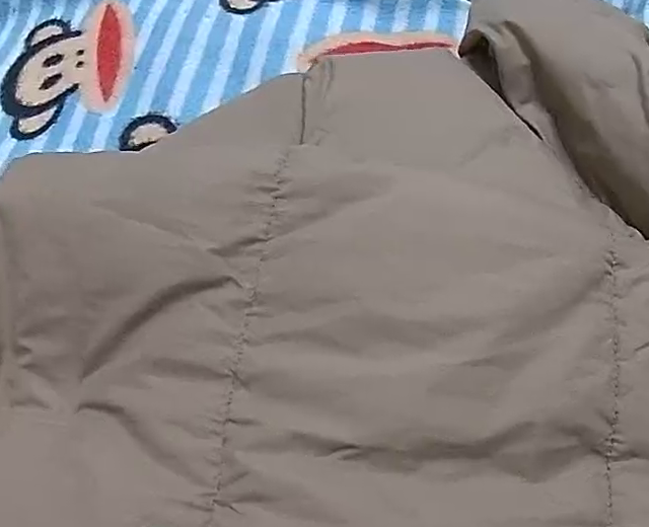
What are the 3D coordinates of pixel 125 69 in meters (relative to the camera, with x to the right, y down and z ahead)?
(-0.094, -0.091, 0.271)

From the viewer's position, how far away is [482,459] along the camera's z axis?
0.141m

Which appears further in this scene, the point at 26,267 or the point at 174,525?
the point at 26,267

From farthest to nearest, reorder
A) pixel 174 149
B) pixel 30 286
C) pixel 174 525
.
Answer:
pixel 174 149, pixel 30 286, pixel 174 525

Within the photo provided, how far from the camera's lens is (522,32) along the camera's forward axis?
21.1 centimetres

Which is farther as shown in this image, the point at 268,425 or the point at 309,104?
the point at 309,104

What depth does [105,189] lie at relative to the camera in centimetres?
17.9

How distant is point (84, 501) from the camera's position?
0.472 feet

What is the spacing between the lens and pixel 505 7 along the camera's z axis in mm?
221

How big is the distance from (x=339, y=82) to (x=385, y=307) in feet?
0.298

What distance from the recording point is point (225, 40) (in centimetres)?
27.7

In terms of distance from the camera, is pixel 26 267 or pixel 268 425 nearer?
pixel 268 425

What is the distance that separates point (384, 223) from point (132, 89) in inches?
6.14

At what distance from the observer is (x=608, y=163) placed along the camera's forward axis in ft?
0.652

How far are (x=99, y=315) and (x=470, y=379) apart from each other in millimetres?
101

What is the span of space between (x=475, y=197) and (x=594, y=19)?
10.0 cm

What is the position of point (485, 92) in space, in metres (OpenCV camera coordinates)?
(0.054, -0.061, 0.210)

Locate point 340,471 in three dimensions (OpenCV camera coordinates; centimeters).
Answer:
(0.3, 4.8, 14.0)

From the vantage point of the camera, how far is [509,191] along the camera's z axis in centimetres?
18.8

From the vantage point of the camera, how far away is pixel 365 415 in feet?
0.481

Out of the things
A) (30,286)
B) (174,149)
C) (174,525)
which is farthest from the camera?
(174,149)

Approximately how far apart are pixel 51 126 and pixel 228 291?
0.501 ft
